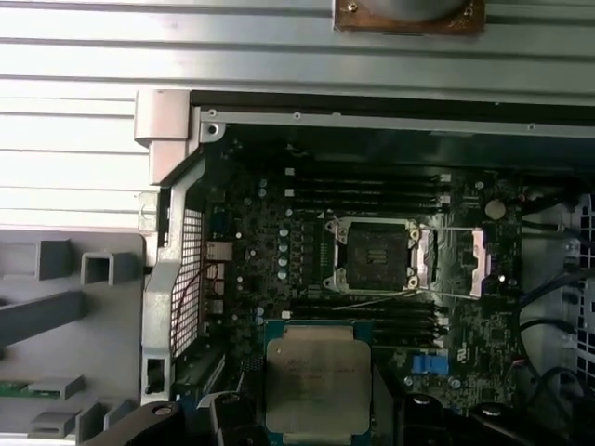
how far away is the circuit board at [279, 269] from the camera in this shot Around 361 millimeters
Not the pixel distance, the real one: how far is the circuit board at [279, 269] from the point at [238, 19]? Around 269 millimeters
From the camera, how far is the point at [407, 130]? Around 217 millimeters
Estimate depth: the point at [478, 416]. Around 104 millimeters
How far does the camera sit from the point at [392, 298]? Around 360 millimeters
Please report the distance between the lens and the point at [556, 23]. Around 389 millimeters
